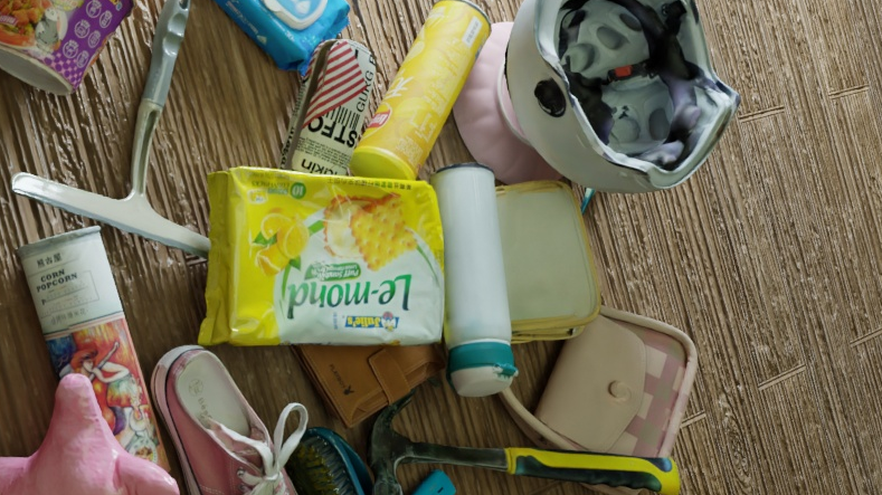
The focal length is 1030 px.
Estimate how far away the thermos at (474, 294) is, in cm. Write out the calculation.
Opposite edges: (459, 164), (485, 396)
Actual size across the line of sight ≈ 22.9 cm
Apparent size = √((485 − 459)² + (396 − 164)²) = 233 px
Distance = focal length × actual size ÷ apparent size = 1030 × 22.9 ÷ 233 = 101.2 cm
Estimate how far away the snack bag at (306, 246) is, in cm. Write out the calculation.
Opposite edges: (207, 256), (443, 256)
Actual size across the line of sight ≈ 21.7 cm
Apparent size = 443 − 207 = 236 px
Distance = focal length × actual size ÷ apparent size = 1030 × 21.7 ÷ 236 = 94.7 cm
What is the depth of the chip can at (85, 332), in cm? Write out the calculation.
Opposite edges: (94, 225), (167, 470)
Actual size across the line of sight ≈ 21.3 cm
Apparent size = √((167 − 94)² + (470 − 225)²) = 256 px
Distance = focal length × actual size ÷ apparent size = 1030 × 21.3 ÷ 256 = 85.7 cm
